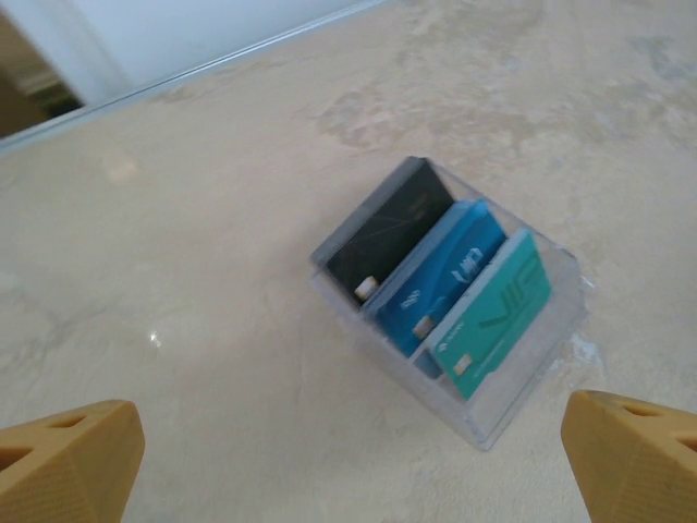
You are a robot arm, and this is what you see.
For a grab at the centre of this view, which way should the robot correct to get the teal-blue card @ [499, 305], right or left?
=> right
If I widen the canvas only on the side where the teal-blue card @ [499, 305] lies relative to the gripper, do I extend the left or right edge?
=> right
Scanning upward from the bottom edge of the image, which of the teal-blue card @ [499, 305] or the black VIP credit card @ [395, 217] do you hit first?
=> the teal-blue card
